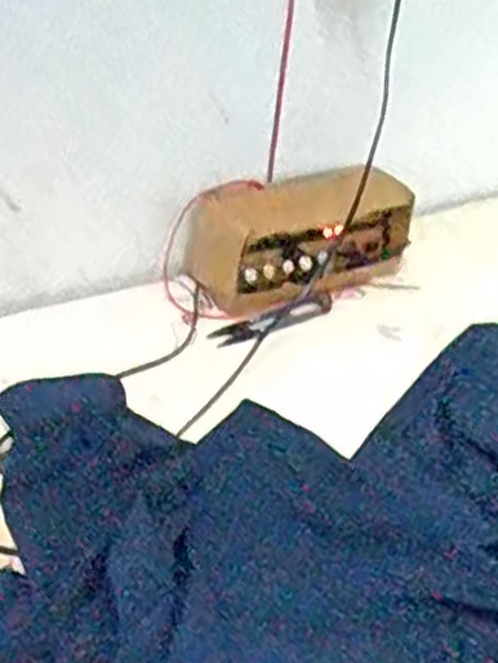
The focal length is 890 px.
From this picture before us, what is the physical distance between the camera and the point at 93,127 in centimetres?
67.1

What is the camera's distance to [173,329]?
0.70 meters

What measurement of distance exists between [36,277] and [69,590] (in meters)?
0.35

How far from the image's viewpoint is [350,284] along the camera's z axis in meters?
0.76

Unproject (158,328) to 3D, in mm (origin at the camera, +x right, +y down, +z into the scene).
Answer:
(-72, -3, 695)

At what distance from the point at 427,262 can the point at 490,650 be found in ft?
1.39

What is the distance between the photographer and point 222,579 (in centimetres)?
45.6

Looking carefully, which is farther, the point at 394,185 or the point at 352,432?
the point at 394,185

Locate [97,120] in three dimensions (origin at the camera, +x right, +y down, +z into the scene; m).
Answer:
(-0.115, -0.160, 0.670)

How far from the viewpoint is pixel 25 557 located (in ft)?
1.58

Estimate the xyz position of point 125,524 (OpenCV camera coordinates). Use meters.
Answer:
(-0.068, 0.107, 0.484)

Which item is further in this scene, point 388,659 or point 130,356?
point 130,356

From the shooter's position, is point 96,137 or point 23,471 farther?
point 96,137

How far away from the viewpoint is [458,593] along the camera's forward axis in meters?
0.46

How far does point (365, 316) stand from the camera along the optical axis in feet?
2.42

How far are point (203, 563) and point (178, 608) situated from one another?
36 mm

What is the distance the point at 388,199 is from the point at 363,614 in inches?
15.45

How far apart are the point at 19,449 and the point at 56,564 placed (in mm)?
97

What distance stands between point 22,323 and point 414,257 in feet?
1.15

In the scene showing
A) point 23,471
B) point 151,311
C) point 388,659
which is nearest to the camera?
point 388,659

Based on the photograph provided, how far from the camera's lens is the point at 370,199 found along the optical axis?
28.91 inches

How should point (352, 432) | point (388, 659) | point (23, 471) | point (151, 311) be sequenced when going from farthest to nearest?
point (151, 311)
point (352, 432)
point (23, 471)
point (388, 659)

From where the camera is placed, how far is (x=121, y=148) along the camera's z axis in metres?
0.70
